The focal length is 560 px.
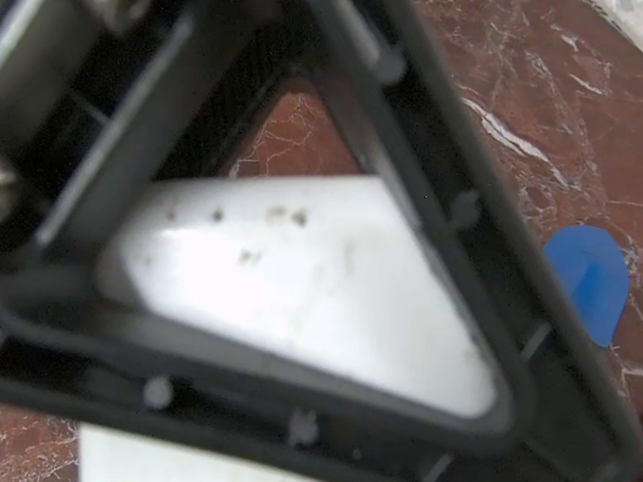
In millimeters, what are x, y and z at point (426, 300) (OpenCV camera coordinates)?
(12, 7, 65)

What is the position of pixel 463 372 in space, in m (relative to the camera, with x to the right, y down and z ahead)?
(0.016, 0.014, 0.066)

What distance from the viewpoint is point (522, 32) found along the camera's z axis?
0.548 metres

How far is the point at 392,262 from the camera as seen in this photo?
0.065 metres

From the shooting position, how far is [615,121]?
487 mm

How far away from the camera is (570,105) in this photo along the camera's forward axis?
1.620ft

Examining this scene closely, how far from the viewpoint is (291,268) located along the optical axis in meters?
0.064

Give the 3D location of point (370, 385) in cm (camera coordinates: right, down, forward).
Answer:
(0.5, 1.5, 6.3)

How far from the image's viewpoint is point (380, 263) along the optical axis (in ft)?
0.213

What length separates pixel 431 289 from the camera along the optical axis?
6.5 cm

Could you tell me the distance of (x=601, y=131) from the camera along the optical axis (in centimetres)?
47.9

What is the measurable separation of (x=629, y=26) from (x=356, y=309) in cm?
66.0

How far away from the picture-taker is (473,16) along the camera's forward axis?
0.556 metres
